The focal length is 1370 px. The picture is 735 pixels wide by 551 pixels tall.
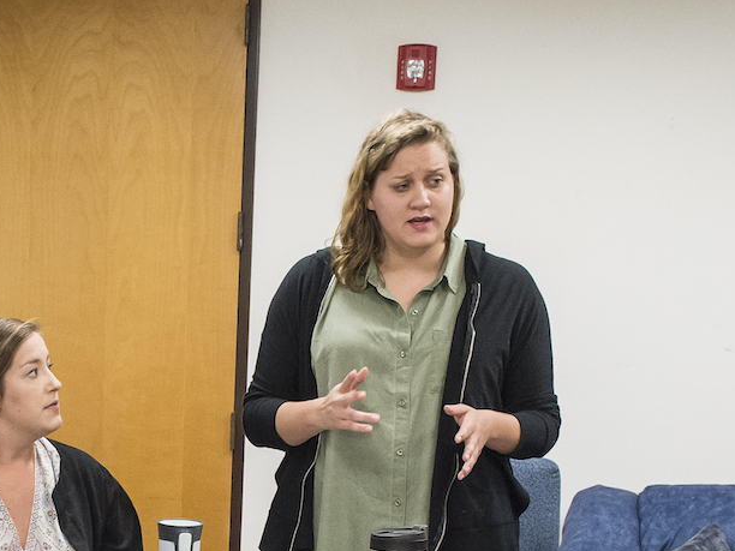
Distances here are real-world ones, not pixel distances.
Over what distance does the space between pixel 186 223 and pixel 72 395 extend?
732 millimetres

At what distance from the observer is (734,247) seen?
4.68m

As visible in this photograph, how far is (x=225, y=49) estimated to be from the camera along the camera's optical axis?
185 inches

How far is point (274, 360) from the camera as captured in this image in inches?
96.1

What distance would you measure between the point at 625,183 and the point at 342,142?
930 millimetres

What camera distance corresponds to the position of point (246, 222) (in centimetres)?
471

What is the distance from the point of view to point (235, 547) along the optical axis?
4.70 meters

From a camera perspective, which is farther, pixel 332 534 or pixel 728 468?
pixel 728 468

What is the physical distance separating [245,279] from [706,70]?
1635mm

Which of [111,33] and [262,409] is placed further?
[111,33]

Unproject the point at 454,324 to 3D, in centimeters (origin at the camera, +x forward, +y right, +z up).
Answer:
(233, 14, -8)

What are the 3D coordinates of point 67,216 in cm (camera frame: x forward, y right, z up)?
(474, -106, 21)

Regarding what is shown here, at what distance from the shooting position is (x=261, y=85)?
15.5 ft

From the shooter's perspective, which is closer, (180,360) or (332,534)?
(332,534)

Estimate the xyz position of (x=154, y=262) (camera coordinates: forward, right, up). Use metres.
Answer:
(4.71, -0.74, 0.05)

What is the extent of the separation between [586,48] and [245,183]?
1.20 meters

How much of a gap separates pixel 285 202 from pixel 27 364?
2.28 m

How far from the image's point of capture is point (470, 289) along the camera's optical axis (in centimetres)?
235

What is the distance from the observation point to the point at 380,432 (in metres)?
2.29

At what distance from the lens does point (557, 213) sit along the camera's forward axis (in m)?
4.69

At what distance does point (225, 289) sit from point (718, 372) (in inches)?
64.3
